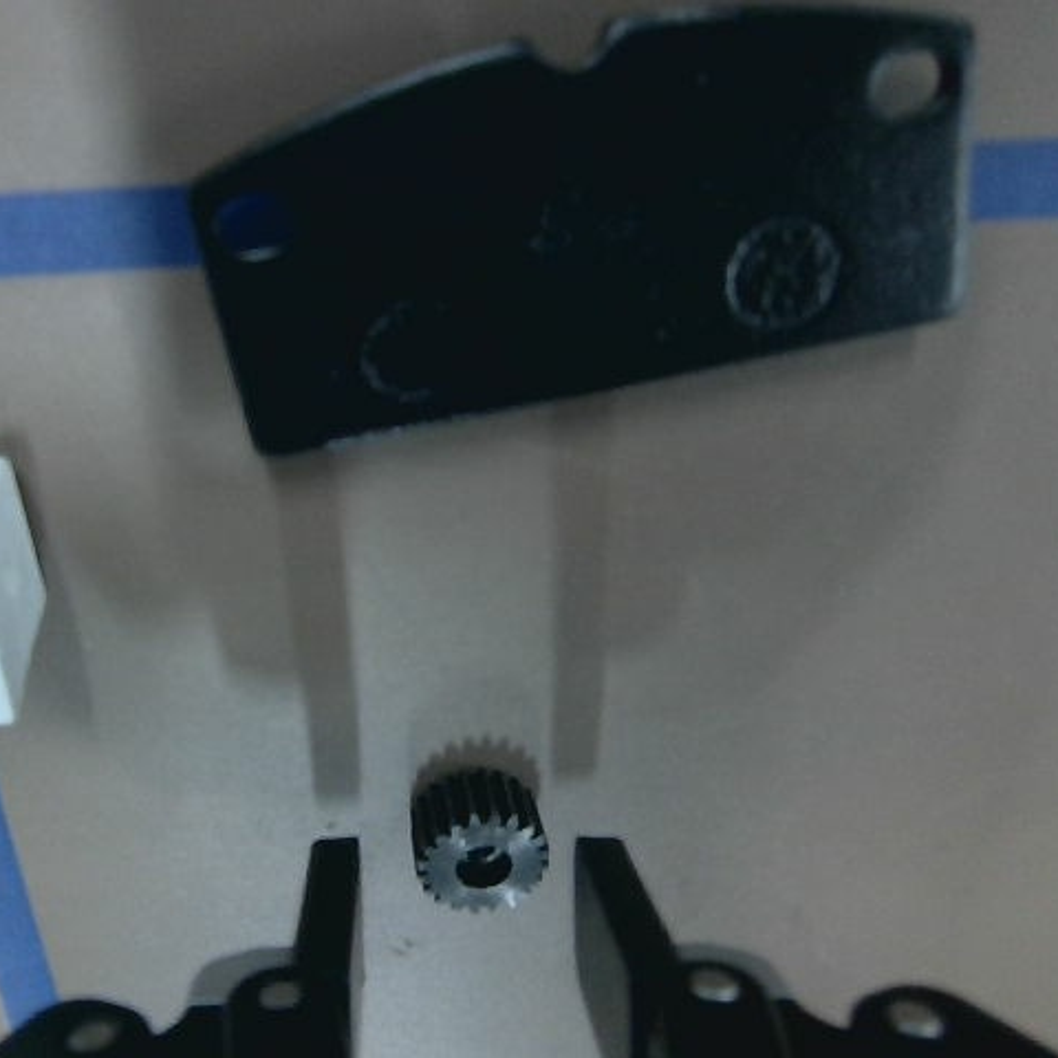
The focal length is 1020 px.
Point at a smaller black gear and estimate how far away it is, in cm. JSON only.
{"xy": [477, 827], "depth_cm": 15.5}
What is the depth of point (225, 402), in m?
0.132
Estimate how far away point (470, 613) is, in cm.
15.1
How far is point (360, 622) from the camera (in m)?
0.150
